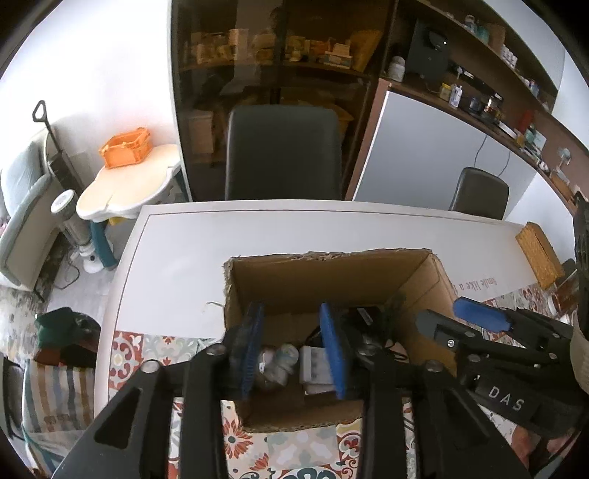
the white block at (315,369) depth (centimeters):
24
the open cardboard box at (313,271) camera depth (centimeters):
22
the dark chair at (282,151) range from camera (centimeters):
69
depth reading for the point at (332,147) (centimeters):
70
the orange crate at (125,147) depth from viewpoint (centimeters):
87
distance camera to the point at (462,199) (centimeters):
55
